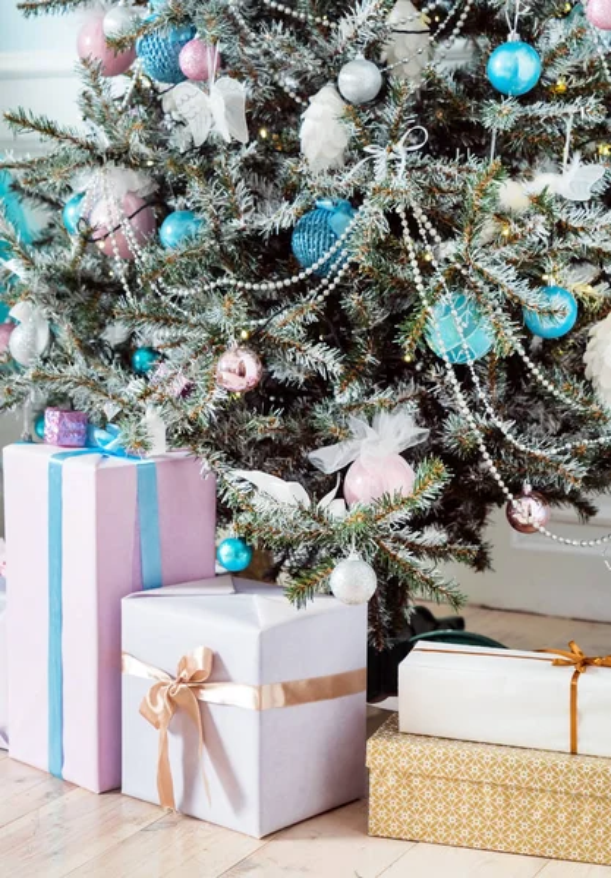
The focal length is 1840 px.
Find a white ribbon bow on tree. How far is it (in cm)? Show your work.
Pixel: (371, 441)
Edge pixels: (311, 461), (415, 423)
Span in the image = sqrt((415 - 311)^2 + (461 - 423)^2) = 111 px
True span: about 13.5 cm
Depth = focal length * true span / span in the image = 1840 * 13.5 / 111 = 223.8 cm
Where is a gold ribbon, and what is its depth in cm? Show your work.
Pixel: (221, 694)
Edge pixels: (142, 714), (365, 676)
Span in the image = sqrt((365 - 142)^2 + (714 - 676)^2) = 226 px
True span: about 25.7 cm
Depth = focal length * true span / span in the image = 1840 * 25.7 / 226 = 209.2 cm
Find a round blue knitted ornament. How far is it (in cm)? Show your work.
Pixel: (321, 234)
Edge pixels: (306, 267), (337, 199)
Span in the image = sqrt((337 - 306)^2 + (267 - 199)^2) = 75 px
True span: about 9.0 cm
Depth = focal length * true span / span in the image = 1840 * 9.0 / 75 = 220.8 cm
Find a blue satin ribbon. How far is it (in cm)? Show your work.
Pixel: (54, 562)
Edge pixels: (49, 770), (119, 430)
Span in the image = sqrt((119 - 49)^2 + (770 - 430)^2) = 347 px
True span: about 41.9 cm
Depth = focal length * true span / span in the image = 1840 * 41.9 / 347 = 222.2 cm
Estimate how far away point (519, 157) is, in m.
2.345
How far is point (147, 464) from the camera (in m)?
2.208
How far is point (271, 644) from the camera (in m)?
2.052
